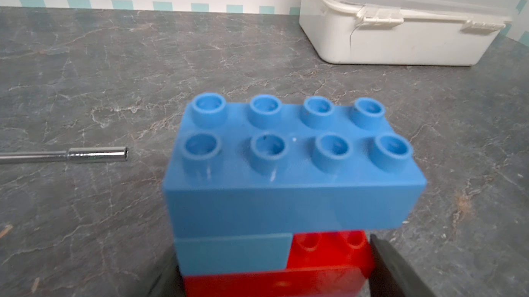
Tell me the actual length of the top long blue brick. 2.4in
Depth estimate for the top long blue brick, please. 2.4in
